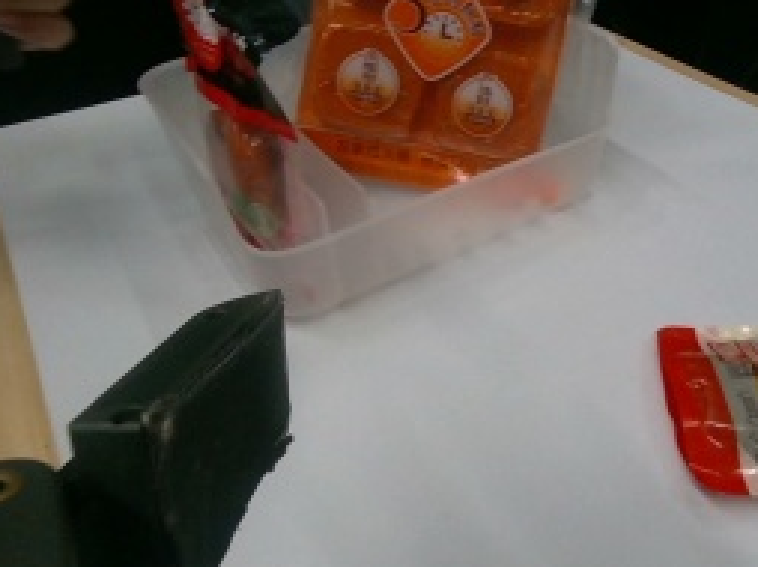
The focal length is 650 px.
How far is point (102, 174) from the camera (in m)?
0.440
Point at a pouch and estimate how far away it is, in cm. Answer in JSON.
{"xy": [732, 428], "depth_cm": 25.7}
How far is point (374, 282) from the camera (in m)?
0.339
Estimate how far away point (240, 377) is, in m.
0.077
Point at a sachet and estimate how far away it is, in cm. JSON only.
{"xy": [237, 79], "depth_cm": 28.2}
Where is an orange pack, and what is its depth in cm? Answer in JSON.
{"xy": [455, 46], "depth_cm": 37.2}
